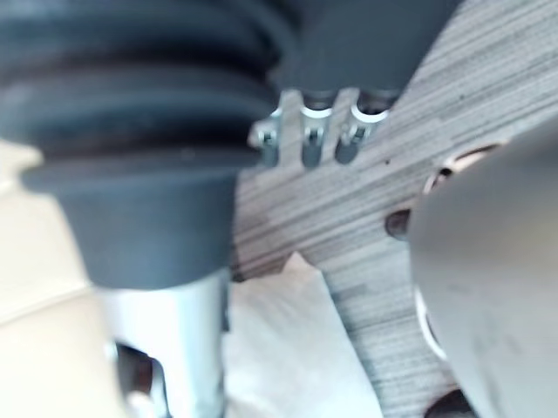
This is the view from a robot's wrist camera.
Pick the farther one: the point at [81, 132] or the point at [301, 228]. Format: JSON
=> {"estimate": "point at [301, 228]"}
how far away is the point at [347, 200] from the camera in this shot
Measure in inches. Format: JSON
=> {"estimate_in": 23}
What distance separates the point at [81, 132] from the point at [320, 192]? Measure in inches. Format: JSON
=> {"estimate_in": 23}
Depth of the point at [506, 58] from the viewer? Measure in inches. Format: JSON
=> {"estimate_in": 20}
